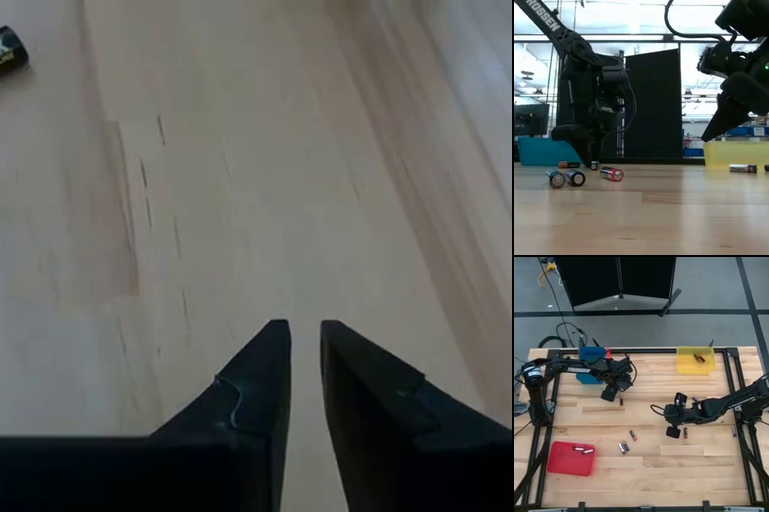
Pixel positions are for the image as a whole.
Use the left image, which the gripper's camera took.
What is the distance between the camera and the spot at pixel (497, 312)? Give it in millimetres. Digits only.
182
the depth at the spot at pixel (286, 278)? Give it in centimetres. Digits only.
17.4
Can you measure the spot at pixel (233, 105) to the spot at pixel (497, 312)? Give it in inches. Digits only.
5.4
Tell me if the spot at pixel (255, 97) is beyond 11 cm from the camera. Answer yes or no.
yes
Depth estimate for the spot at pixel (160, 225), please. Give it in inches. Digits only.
6.8
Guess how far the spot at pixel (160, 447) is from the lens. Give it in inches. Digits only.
1.3
